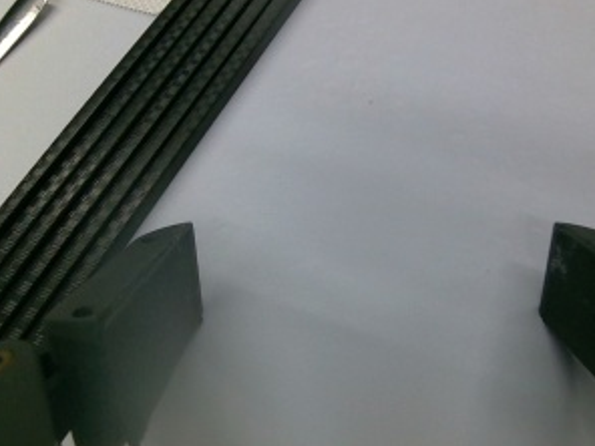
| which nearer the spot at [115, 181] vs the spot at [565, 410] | the spot at [565, 410] |
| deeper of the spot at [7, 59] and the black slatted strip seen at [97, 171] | the spot at [7, 59] |
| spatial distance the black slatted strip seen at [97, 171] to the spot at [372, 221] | 0.074 meters |
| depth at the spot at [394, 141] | 0.123 meters |
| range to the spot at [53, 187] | 0.119 meters |
